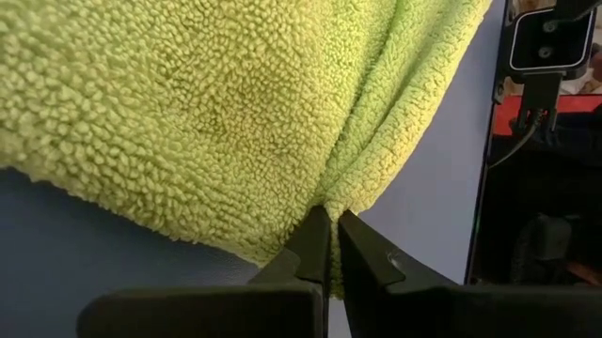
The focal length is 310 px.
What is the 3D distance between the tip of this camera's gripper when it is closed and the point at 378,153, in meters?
0.032

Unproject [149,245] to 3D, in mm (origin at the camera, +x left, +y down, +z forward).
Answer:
(44, 21, 87)

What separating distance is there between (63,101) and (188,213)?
1.44 inches

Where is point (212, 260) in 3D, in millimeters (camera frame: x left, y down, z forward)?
(31, 30, 102)

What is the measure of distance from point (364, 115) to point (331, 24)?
0.120 ft

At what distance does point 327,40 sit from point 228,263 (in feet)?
0.287

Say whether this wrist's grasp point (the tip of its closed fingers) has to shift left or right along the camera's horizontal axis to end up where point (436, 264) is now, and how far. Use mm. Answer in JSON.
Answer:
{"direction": "right", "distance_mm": 82}

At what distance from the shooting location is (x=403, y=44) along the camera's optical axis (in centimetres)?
13.2

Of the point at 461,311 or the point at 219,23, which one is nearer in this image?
the point at 461,311

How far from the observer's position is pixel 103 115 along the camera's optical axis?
6.7 centimetres

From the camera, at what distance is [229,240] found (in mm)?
90

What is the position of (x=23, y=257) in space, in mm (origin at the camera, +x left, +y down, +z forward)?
(64, 20, 69)

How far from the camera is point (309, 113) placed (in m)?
0.103

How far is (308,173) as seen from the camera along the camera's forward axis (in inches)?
4.19

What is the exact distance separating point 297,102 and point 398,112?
0.147ft

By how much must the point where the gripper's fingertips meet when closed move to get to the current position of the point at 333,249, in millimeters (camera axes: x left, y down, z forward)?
(1, 4, -18)

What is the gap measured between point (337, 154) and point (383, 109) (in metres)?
0.030

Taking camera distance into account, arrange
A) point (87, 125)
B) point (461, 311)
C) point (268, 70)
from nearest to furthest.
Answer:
point (461, 311), point (87, 125), point (268, 70)

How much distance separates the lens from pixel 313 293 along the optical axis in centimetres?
3.5

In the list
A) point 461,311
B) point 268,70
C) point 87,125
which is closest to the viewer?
point 461,311

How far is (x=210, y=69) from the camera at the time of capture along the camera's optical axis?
84 mm

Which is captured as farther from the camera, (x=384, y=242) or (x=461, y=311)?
(x=384, y=242)

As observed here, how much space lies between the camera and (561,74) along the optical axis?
0.748 feet

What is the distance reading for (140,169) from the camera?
7.1cm

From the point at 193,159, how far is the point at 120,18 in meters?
0.037

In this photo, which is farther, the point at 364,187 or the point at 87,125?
the point at 364,187

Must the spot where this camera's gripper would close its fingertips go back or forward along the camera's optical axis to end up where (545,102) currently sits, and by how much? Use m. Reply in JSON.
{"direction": "forward", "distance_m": 0.127}
